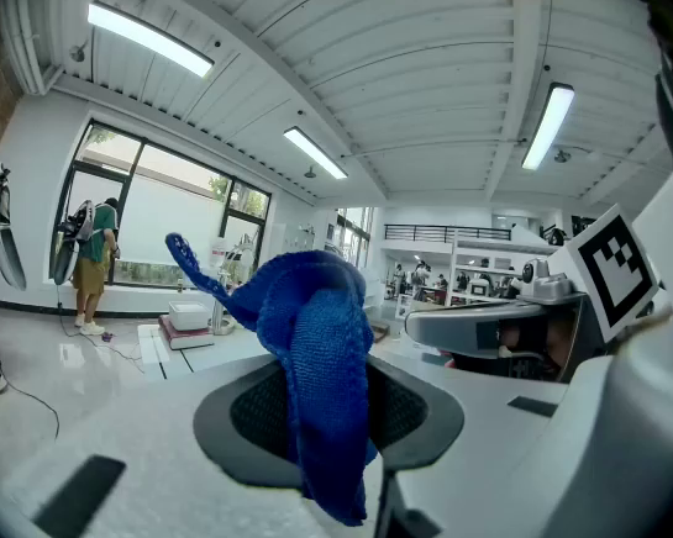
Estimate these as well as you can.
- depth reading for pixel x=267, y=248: 3.68 metres
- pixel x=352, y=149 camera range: 2.29 metres
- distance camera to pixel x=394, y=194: 3.64 metres
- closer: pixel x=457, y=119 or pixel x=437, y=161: pixel x=457, y=119
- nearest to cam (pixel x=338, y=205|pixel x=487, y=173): pixel x=487, y=173
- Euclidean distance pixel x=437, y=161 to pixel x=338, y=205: 2.46 metres
